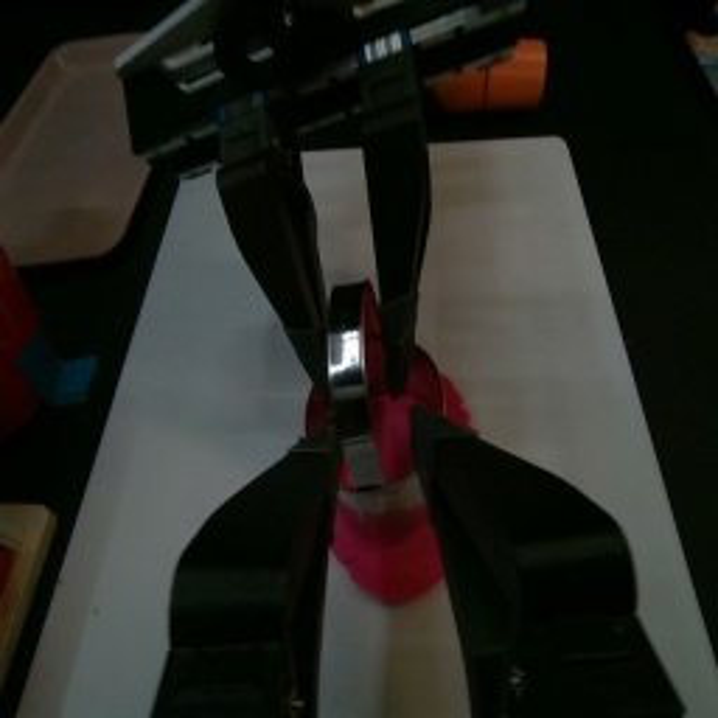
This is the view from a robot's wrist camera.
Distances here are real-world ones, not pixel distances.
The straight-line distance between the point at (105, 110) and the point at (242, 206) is 29.1 centimetres.
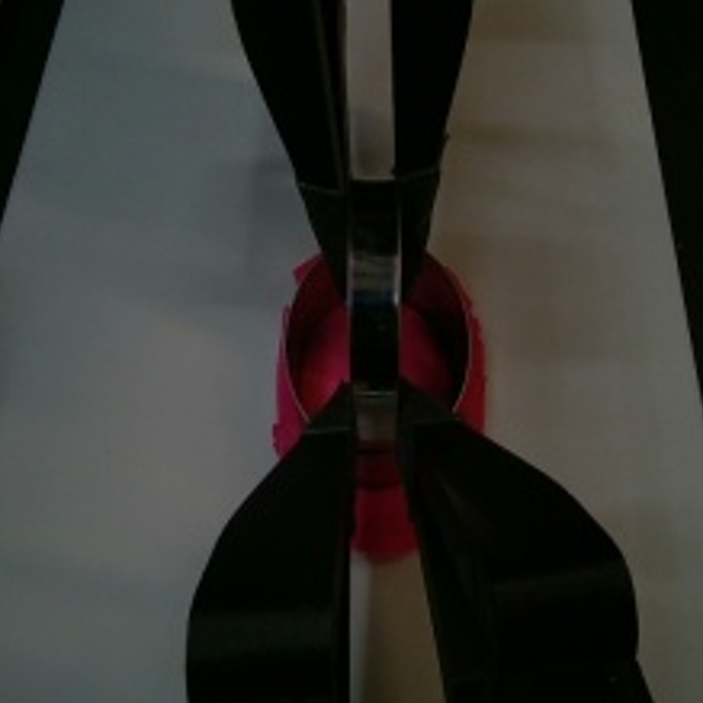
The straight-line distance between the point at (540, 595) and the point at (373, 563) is 7.9 centimetres.
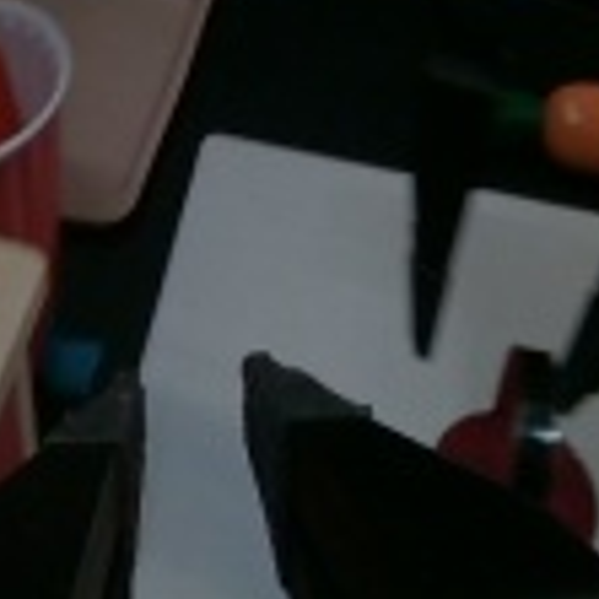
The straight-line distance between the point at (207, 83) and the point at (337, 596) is 40.7 centimetres.
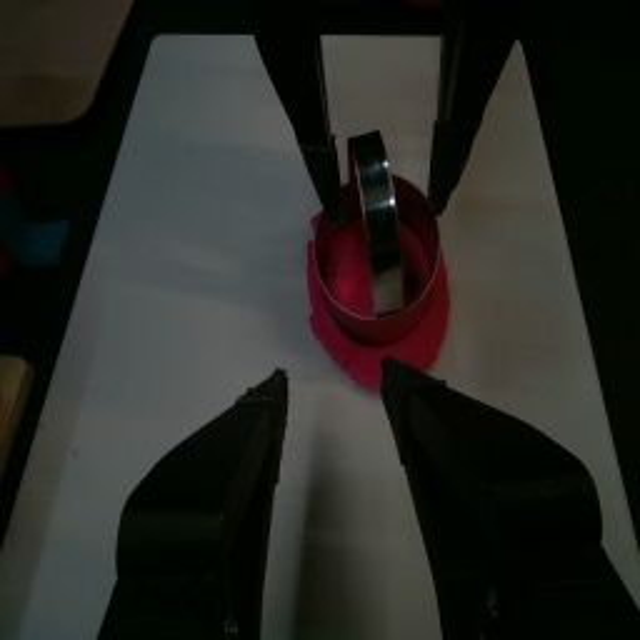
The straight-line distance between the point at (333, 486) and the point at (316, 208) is 11.6 centimetres.
